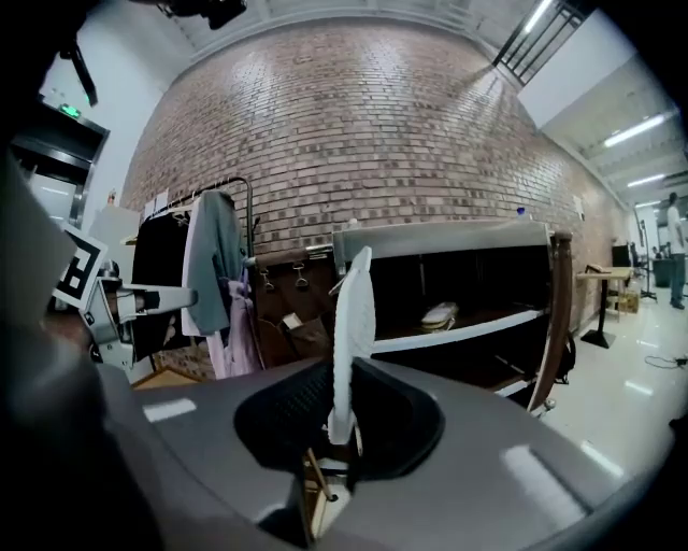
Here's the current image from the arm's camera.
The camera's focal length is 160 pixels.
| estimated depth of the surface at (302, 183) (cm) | 85 |
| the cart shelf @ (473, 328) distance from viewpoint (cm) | 39 |
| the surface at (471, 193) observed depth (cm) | 82 |
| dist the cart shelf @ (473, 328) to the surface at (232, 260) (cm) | 95 |
